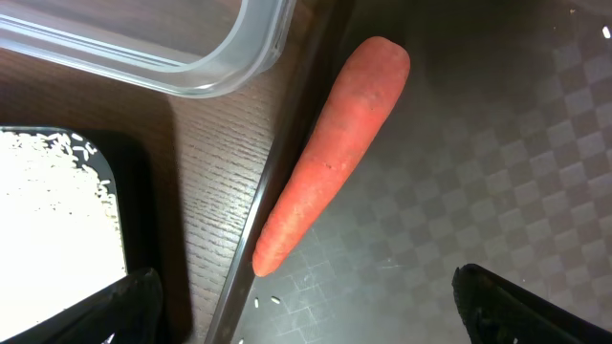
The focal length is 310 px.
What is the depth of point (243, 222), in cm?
18.9
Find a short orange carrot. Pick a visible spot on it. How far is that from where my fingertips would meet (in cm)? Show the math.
Where the fingertips would meet: pixel (305, 282), depth ≈ 9.5 cm
Short orange carrot: pixel (370, 81), depth ≈ 13.5 cm
Forward = object depth − fingertip depth = 13.5 − 9.5 = 4.0 cm
Right of the fingertips ≈ 2.8 cm
Down from the fingertips ≈ -7.3 cm
Total distance = √(forward² + right² + down²) = √(4.0² + 2.8² + (-7.3)²) = 8.8 cm
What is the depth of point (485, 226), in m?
0.178
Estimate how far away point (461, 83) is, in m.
0.161
